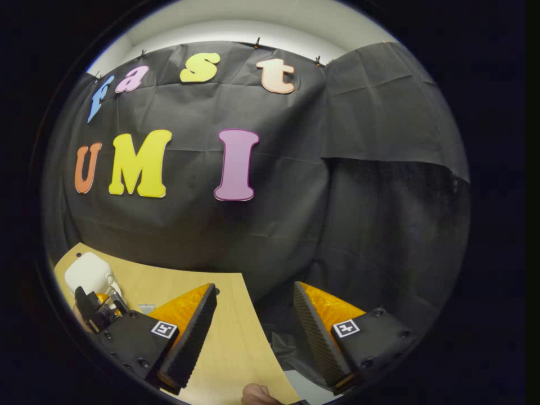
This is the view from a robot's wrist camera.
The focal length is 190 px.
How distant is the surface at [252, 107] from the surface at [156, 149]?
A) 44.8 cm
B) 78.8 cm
A) 44.8 cm
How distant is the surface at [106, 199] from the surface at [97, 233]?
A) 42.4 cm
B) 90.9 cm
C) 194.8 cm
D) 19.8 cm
D) 19.8 cm
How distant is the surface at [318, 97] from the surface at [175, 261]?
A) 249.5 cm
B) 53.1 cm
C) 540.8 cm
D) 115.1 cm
D) 115.1 cm
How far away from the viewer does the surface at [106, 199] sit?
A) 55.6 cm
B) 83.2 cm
A) 55.6 cm
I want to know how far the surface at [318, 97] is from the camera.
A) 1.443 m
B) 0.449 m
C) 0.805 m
C) 0.805 m
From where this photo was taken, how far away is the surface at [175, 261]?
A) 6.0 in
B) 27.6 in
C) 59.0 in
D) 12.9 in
B) 27.6 in
